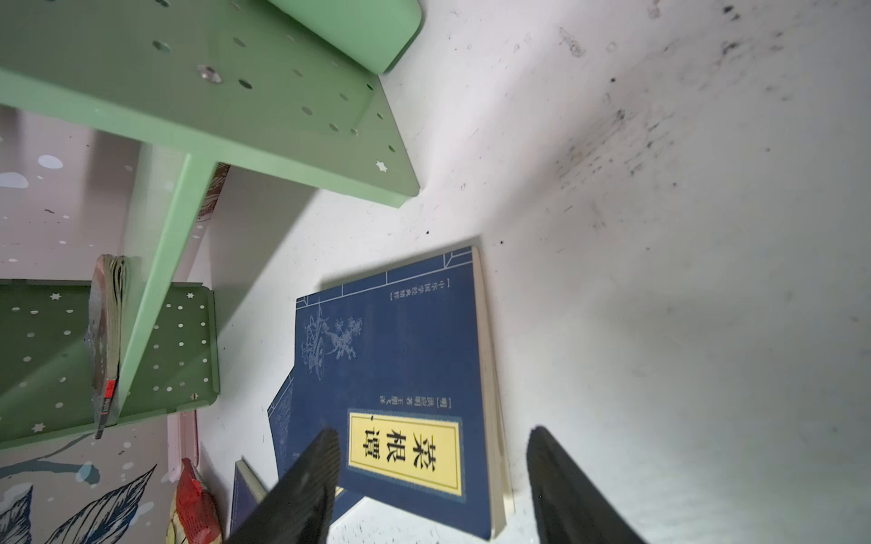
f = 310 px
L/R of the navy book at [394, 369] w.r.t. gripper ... left
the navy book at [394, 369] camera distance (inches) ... 7.5
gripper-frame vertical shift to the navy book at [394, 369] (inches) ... down by 1.9
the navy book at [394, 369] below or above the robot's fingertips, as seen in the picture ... above
